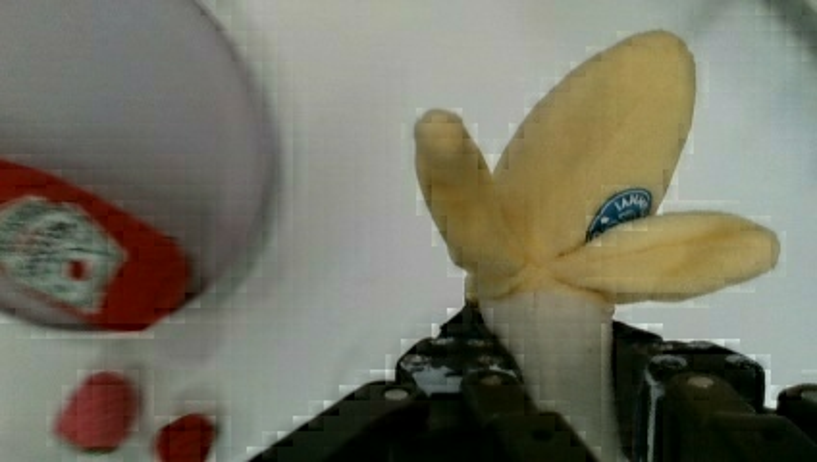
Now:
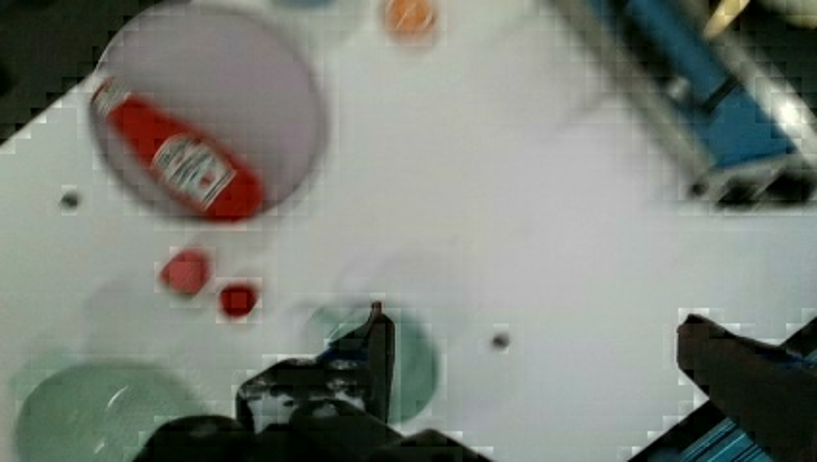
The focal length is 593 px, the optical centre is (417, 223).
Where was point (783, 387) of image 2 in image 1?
on the gripper
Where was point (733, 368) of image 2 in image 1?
on the gripper
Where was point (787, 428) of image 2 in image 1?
on the gripper
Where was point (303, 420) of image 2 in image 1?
on the gripper
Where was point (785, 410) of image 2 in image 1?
on the gripper
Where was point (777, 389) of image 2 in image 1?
on the gripper
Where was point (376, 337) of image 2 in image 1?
on the gripper
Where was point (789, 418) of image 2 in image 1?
on the gripper
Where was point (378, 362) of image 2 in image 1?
on the gripper
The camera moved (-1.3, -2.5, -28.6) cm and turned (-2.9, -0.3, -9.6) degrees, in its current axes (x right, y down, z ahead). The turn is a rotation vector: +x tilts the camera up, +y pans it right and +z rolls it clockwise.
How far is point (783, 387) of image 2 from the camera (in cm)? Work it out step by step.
Same point in image 1: it moves with the camera, so can't triangulate
Depth by eye ≈ 12.6 cm
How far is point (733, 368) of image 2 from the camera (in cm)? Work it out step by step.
Same point in image 1: it moves with the camera, so can't triangulate
Depth by eye ≈ 14.4 cm
